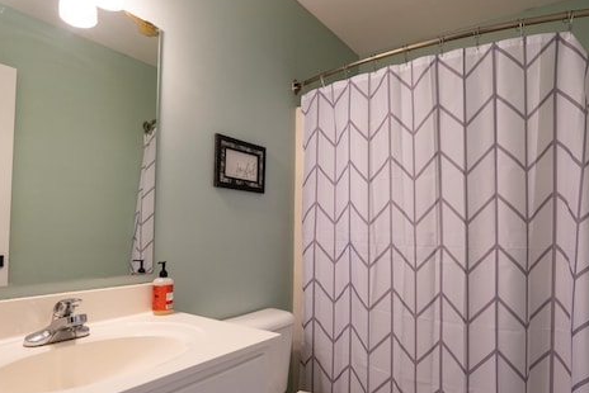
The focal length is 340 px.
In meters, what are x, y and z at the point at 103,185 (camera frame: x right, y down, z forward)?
(-0.63, -0.03, 1.18)

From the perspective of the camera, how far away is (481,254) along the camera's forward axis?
1248 millimetres

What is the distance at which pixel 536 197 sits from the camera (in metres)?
1.18

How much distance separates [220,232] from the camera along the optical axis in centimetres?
150

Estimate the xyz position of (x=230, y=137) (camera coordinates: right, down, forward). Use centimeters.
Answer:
(-28, -26, 156)

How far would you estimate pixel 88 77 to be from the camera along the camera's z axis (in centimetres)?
117

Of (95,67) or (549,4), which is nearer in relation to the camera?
(95,67)

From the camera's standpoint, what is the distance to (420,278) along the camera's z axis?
139cm

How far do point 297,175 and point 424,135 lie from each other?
747mm

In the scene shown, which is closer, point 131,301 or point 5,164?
point 5,164

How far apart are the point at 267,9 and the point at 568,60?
1.37 meters

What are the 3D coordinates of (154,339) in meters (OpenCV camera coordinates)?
(-0.41, 0.42, 1.00)

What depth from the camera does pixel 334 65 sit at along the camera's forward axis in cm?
232

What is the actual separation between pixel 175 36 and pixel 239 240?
877mm

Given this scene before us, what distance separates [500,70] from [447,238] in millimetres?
680

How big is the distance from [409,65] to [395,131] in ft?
0.96

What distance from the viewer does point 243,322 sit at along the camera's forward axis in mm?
1418

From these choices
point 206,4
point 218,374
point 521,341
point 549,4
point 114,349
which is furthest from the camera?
point 549,4

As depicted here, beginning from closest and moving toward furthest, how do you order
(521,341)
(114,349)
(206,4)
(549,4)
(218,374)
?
(218,374) → (114,349) → (521,341) → (206,4) → (549,4)

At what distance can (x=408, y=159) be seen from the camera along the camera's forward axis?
1458 millimetres

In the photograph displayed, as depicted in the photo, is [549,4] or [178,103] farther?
[549,4]

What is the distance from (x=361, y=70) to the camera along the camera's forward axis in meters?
2.49

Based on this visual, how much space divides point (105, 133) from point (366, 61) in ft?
3.73
